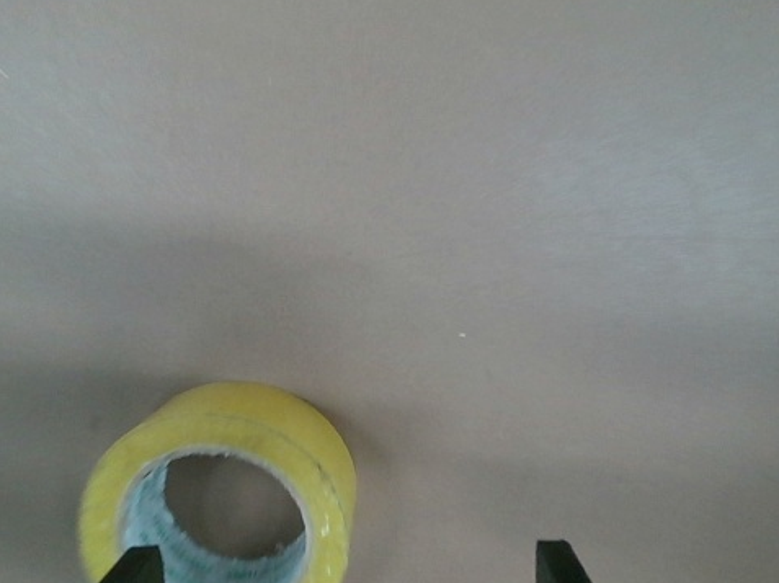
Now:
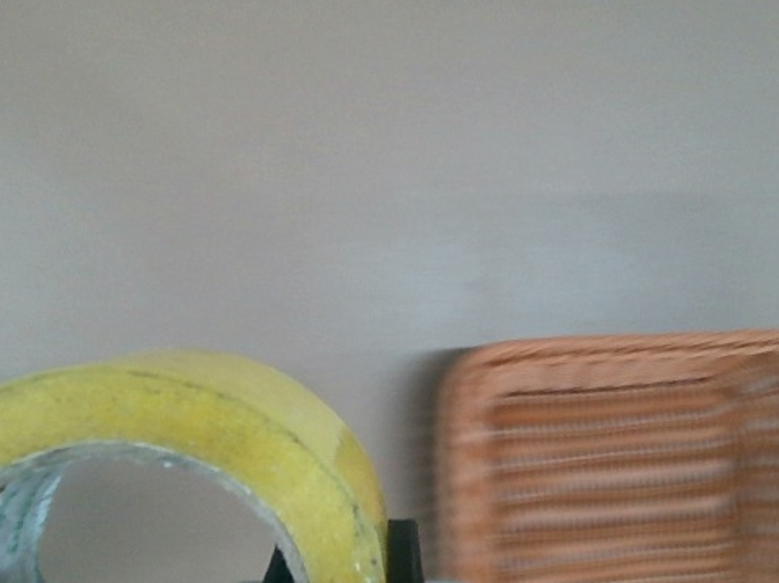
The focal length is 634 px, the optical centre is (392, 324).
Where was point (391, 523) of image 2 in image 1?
on the gripper
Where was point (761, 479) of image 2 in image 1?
out of view
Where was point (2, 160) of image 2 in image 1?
out of view
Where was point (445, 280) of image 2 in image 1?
out of view
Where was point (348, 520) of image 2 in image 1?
moved
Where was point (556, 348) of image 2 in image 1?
out of view
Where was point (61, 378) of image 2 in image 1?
moved
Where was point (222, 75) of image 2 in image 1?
out of view
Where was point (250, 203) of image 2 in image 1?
out of view
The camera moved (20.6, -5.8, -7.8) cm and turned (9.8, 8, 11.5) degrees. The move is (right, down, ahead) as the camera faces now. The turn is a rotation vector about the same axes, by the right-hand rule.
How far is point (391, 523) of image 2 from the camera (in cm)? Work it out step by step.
Match in image 1: it moves with the camera, so can't triangulate
Depth by eye ≈ 15.6 cm
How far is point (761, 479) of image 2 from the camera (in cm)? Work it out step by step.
Match in image 1: out of view, so can't triangulate
Depth by eye ≈ 40.9 cm
